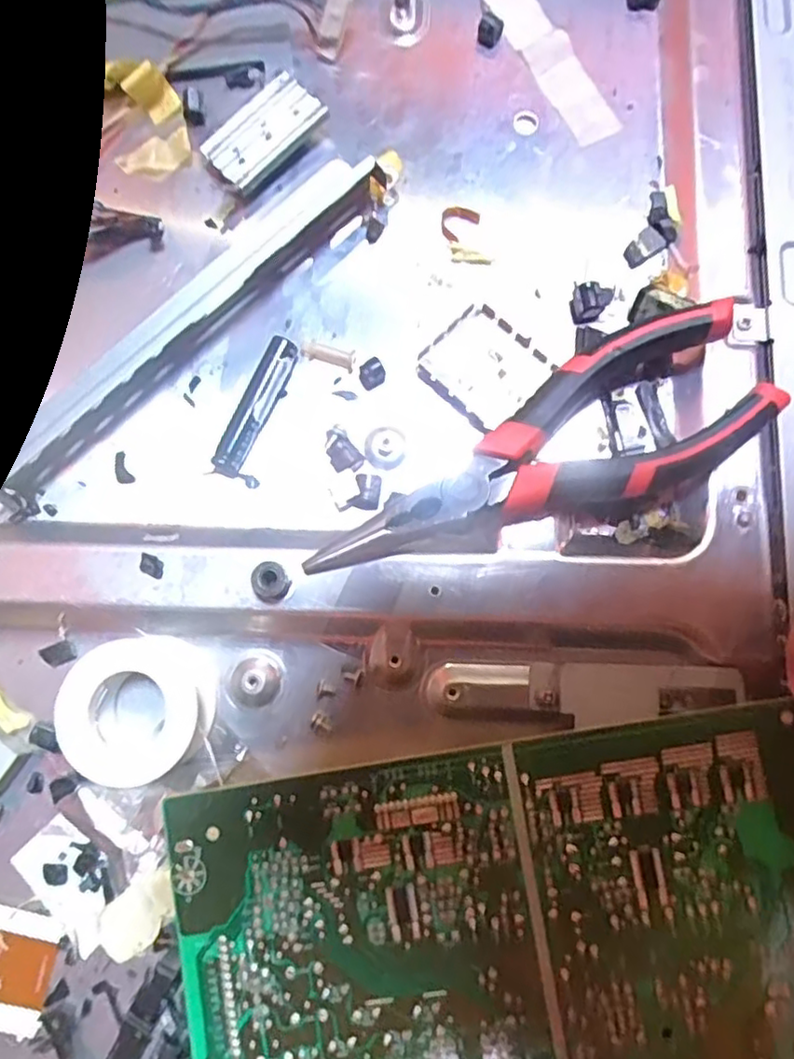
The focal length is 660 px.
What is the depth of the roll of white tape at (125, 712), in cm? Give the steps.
Opposite edges: (53, 711), (216, 711)
Physical size ~ 5.2 cm
Apparent size = 216 - 53 = 163 px
Distance = focal length * physical size / apparent size = 660 * 5.2 / 163 = 21.1 cm
